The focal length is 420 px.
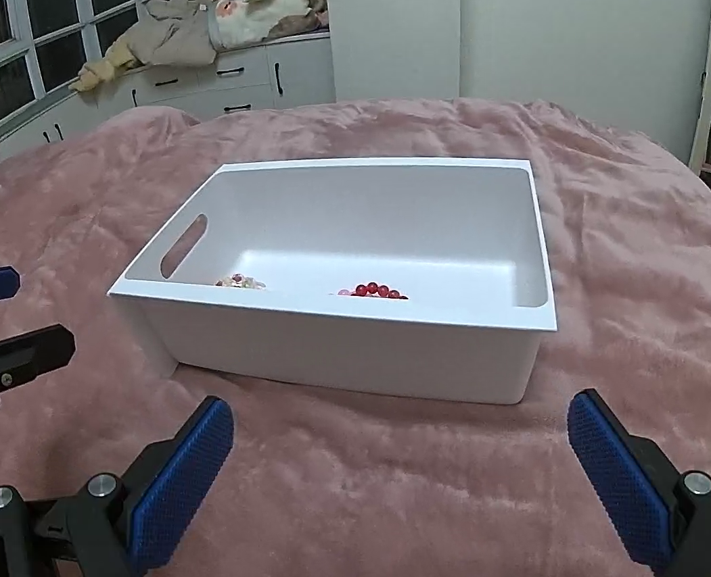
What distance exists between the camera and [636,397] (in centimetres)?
22.7

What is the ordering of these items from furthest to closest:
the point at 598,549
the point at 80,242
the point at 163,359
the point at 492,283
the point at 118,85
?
the point at 118,85 → the point at 80,242 → the point at 492,283 → the point at 163,359 → the point at 598,549

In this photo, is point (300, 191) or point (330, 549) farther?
point (300, 191)

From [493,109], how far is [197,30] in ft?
4.697

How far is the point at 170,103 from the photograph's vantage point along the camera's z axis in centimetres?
165.7

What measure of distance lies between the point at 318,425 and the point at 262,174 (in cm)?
22.7

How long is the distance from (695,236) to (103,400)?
0.575 m

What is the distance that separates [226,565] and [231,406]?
122 mm

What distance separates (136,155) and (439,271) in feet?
1.941

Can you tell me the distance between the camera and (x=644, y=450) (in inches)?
2.78

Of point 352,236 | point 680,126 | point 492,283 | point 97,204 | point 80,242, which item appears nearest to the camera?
point 492,283

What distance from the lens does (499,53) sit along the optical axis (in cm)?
103.2

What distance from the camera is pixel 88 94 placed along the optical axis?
1.655 m

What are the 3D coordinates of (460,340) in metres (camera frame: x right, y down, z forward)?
(0.056, 0.028, 0.216)

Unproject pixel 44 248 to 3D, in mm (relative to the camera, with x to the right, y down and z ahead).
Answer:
(-439, -51, 461)

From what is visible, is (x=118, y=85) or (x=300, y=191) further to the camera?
(x=118, y=85)

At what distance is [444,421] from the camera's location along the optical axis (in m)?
0.257

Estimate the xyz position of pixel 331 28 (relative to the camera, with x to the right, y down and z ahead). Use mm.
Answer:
(-88, -757, 1044)

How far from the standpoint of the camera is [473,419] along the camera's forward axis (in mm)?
255

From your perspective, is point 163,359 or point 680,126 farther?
point 680,126

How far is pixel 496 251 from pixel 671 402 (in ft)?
0.657

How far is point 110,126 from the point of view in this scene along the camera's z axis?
66.8cm

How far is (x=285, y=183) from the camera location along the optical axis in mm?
367
